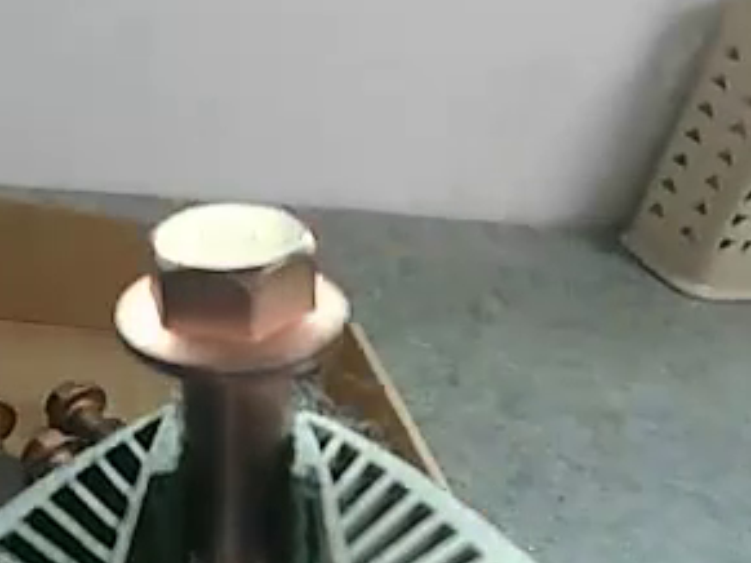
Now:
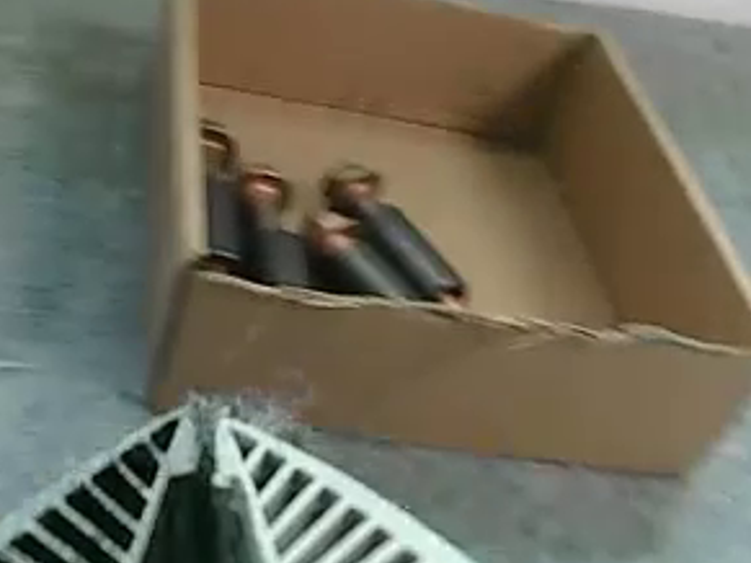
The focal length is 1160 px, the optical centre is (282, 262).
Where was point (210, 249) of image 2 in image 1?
out of view
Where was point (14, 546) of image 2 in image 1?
on the gripper
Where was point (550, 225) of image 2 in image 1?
hidden
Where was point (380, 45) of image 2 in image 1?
[99, 265]
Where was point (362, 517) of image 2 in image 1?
on the gripper
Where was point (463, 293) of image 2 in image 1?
hidden
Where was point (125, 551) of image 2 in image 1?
on the gripper
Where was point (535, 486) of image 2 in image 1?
out of view
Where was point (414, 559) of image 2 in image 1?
on the gripper
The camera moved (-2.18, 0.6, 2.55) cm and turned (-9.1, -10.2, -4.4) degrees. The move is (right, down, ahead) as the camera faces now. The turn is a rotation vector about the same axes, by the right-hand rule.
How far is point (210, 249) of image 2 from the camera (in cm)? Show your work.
Same point in image 1: out of view, so can't triangulate
Depth by eye ≈ 31.0 cm
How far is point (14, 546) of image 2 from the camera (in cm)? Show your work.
Same point in image 1: it moves with the camera, so can't triangulate
Depth by eye ≈ 10.5 cm
